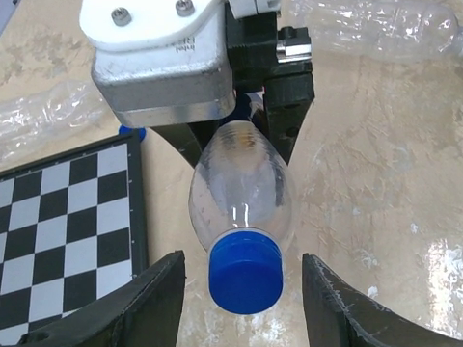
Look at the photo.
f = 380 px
Operator: If the bottle located at <394, 30> were slid straight toward the cap located at <244, 257>, would it move right or left across the image?
Robot: left
Operator: If the cap located at <244, 257> were slid straight toward the bottle located at <394, 30>, would it move right or left across the image?
Robot: right
Operator: Lowering the maximum range of a depth filter until one of the cap located at <244, 257> or the bottle located at <394, 30> is dropped, which goes first?
Robot: the bottle
